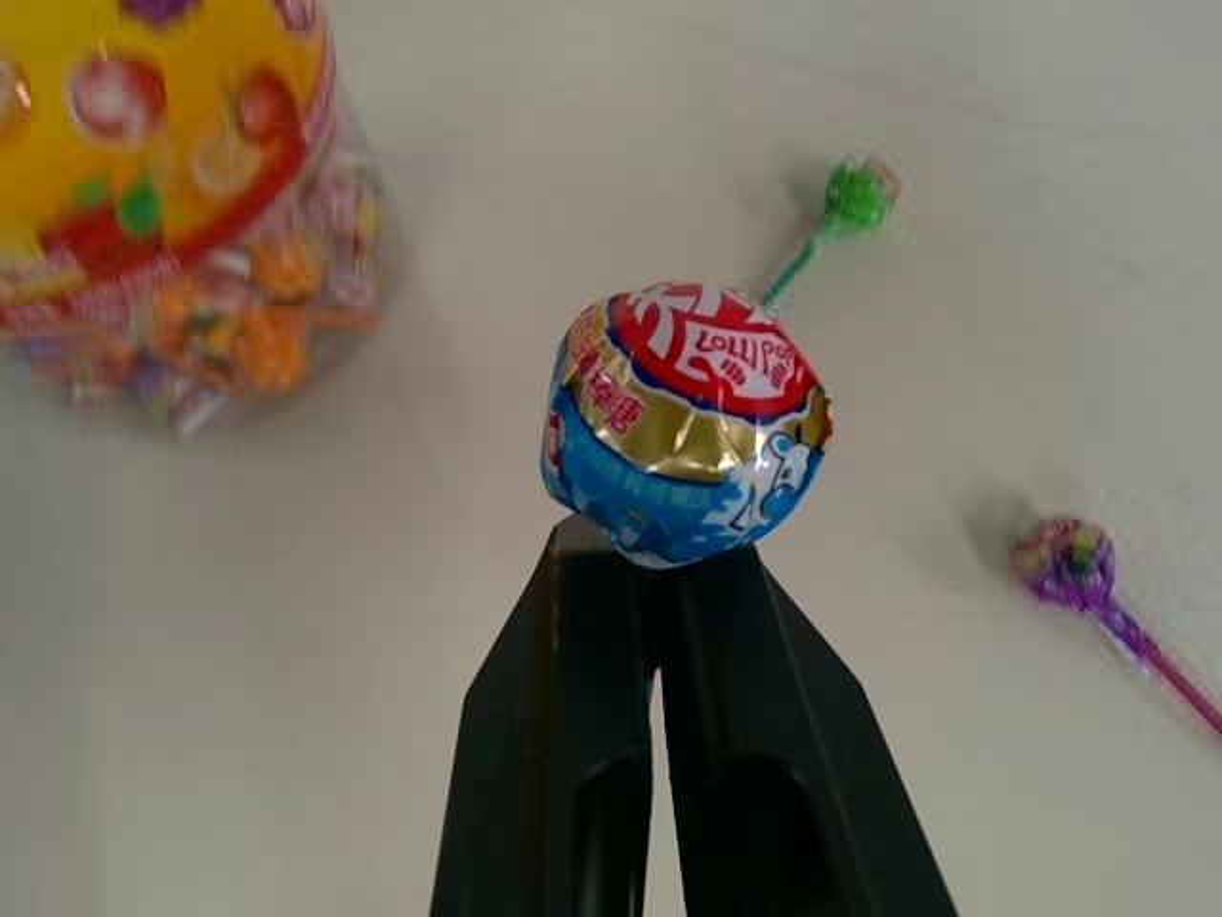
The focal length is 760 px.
**Question:** Set the gripper width for the blue lollipop @ (688,423): how wide is it? I need it in m.
**Answer:** approximately 0.029 metres

**Question:** i need the depth for the blue lollipop @ (688,423)
I need it in m.
**Answer:** approximately 0.067 metres

**Question:** Depth of the purple lollipop @ (1064,562) from the viewer? I need it in m.
**Answer:** approximately 0.200 metres

